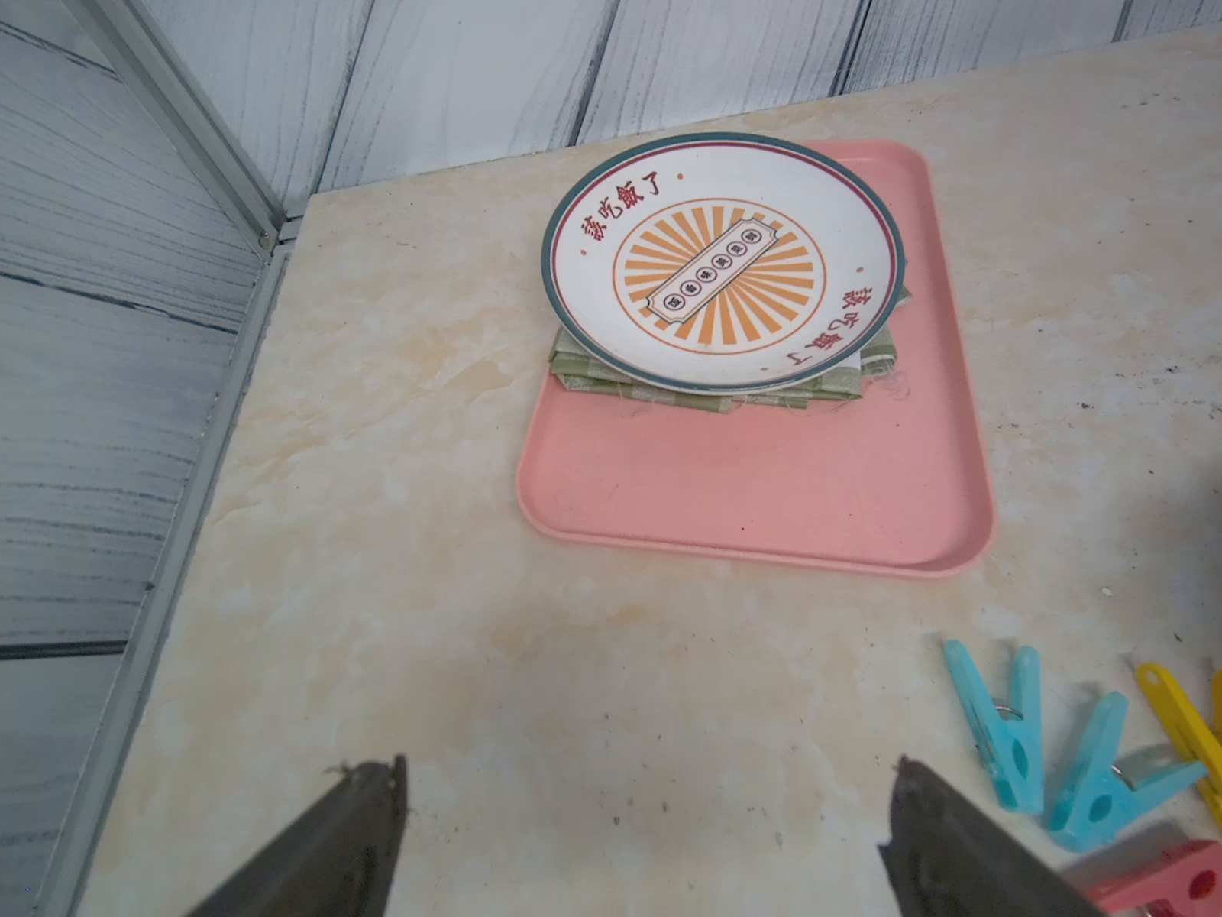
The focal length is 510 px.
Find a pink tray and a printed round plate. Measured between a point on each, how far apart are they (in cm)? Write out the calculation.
Pink tray: pixel (852, 485), depth ≈ 24.2 cm
Printed round plate: pixel (720, 262), depth ≈ 30.0 cm
Difference in the image plane ≈ 13.2 cm
Depth difference = 30.0 - 24.2 = 5.8 cm
Total distance = sqrt(difference in the image plane^2 + depth difference^2) = sqrt(13.2^2 + 5.8^2) = 14.4 cm
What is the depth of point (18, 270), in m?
0.284
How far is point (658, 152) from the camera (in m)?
0.330
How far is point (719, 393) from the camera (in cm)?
24.0
